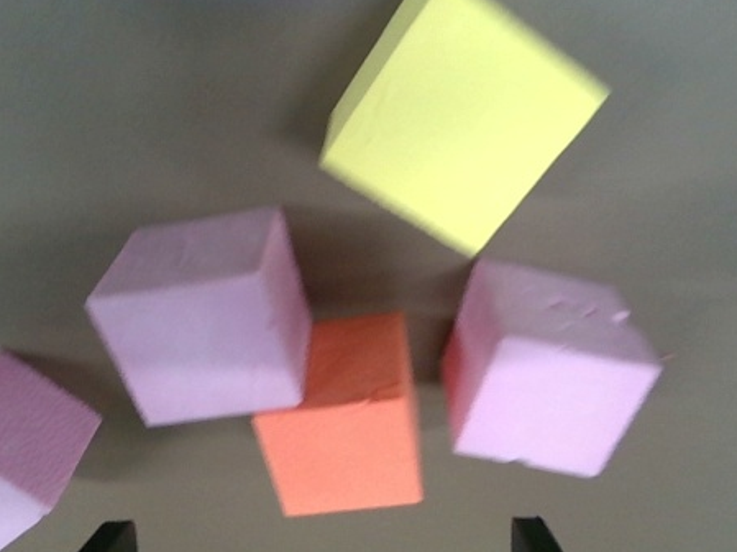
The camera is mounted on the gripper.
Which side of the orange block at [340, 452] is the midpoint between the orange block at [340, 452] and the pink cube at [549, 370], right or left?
Right.
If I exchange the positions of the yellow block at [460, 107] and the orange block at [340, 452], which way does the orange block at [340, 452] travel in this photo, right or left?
Right.
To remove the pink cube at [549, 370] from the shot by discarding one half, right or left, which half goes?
Right.
